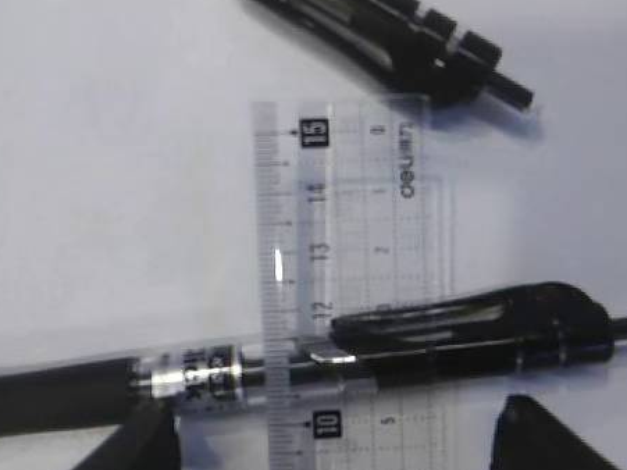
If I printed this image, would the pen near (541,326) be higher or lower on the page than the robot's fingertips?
In the image, the pen near (541,326) appears higher than the robot's fingertips.
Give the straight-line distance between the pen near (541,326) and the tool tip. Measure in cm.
I estimate 4.1 cm.
